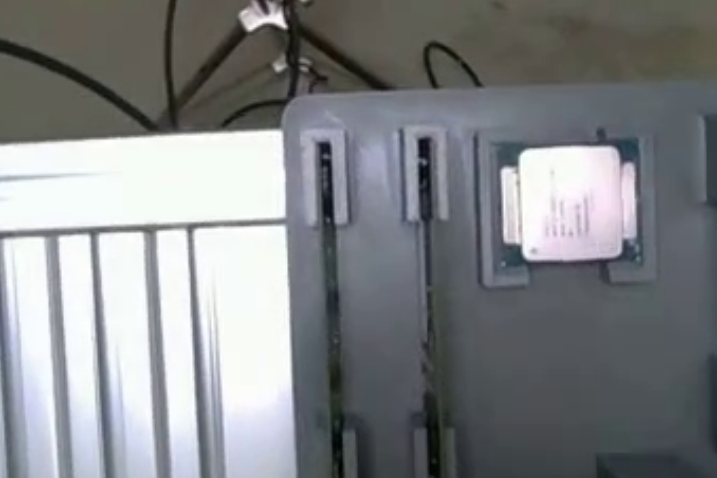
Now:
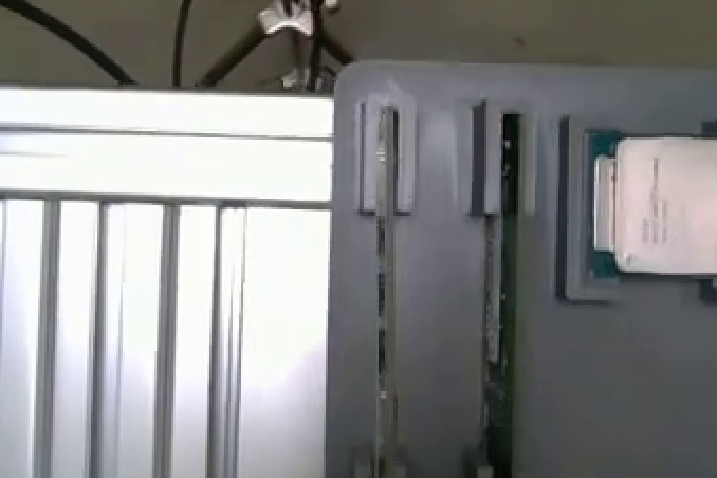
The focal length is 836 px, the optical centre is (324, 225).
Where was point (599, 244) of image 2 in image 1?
[508, 239]
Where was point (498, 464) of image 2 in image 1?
[431, 425]
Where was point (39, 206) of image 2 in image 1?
[40, 241]
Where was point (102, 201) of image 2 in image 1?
[92, 233]
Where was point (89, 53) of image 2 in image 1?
[81, 81]
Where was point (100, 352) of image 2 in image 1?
[103, 356]
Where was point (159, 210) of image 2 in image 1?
[140, 236]
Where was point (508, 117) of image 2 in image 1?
[422, 140]
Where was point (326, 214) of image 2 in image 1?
[282, 228]
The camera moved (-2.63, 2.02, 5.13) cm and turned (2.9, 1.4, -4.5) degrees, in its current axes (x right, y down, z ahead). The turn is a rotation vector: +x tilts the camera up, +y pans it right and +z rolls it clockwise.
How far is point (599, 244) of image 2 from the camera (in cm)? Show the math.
Same point in image 1: (508, 239)
Lens distortion: small
With the camera's turn undone = (508, 239) rotated by (-2.9, -1.4, 4.5) degrees = (484, 295)
Disparity in x = 484 − 599 = -115 px
Pixels from centre = 484 − 324 = 160 px
Depth = (focal length × move right − pixels from centre × move ahead) / disparity = (836 × (-2.63) − 160 × 5.13) / (-115) = (-2198.68 − 820.8) / (-115) = -3019.48 / (-115) = 26.3 cm
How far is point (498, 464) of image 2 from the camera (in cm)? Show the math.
Same point in image 1: (431, 425)
Lens distortion: small
With the camera's turn undone = (431, 425) rotated by (-2.9, -1.4, 4.5) degrees = (394, 477)
Disparity in x = 394 − 498 = -104 px
Pixels from centre = 394 − 324 = 70 px
Depth = (focal length × move right − pixels from centre × move ahead) / disparity = (836 × (-2.63) − 70 × 5.13) / (-104) = (-2198.68 − 359.1) / (-104) = -2557.78 / (-104) = 24.6 cm
